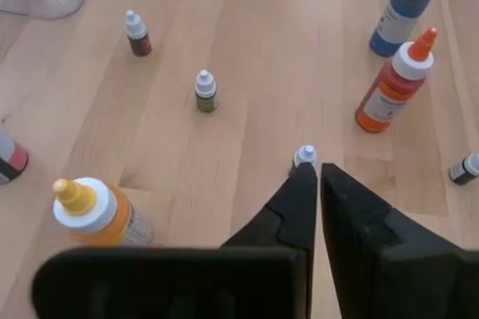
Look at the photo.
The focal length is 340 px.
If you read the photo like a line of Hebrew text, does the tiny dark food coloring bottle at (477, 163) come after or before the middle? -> before
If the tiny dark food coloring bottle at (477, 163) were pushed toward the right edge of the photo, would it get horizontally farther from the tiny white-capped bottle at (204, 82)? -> yes
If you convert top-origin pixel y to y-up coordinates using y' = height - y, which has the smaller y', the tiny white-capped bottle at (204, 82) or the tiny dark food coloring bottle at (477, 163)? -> the tiny dark food coloring bottle
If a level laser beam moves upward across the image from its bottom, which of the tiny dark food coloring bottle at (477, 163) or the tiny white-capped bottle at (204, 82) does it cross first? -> the tiny dark food coloring bottle
